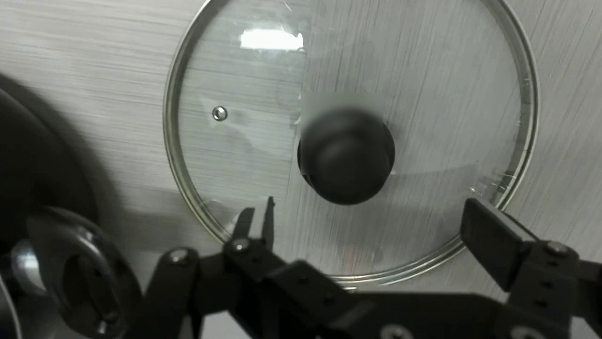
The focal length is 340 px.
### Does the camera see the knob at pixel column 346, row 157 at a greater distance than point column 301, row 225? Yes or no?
No

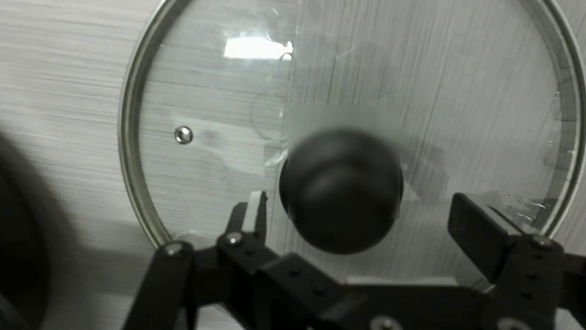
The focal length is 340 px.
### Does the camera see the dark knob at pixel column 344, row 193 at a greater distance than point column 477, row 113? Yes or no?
No

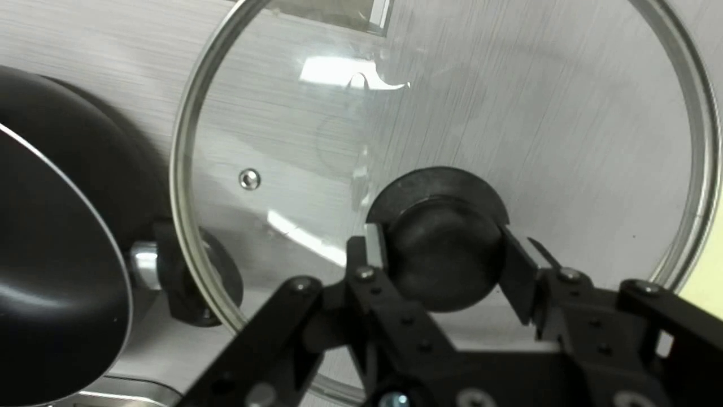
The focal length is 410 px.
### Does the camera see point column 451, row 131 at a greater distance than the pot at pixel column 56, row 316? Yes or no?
No

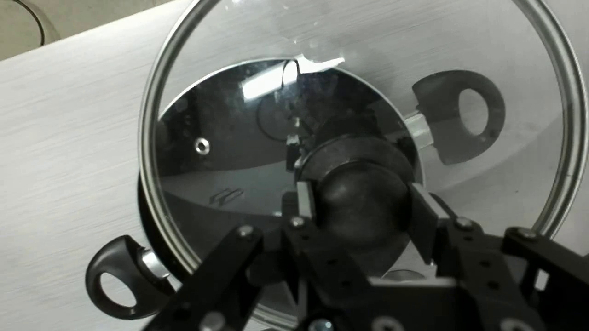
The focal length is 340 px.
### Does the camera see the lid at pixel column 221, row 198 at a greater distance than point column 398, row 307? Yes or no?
Yes

